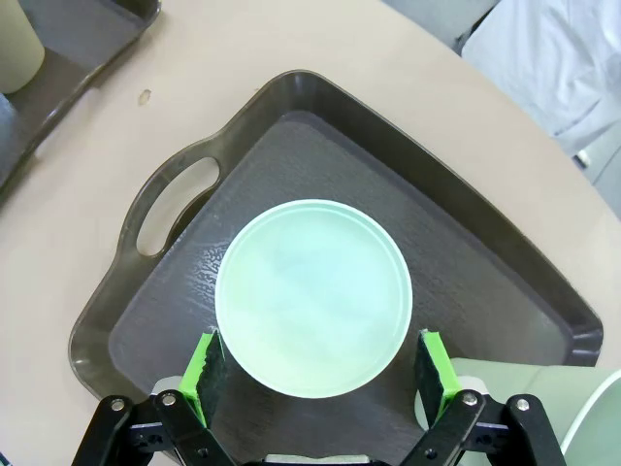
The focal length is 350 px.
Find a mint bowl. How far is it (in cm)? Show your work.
Location: (313, 295)
Edges: (313, 199), (313, 398)
Span in the image = 398 − 199 = 199 px
Real span ≈ 11.3 cm
Depth = focal length × real span / span in the image = 350 × 11.3 / 199 = 19.9 cm
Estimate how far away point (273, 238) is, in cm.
20.7
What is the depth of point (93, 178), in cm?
24.0
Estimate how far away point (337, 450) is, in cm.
22.9
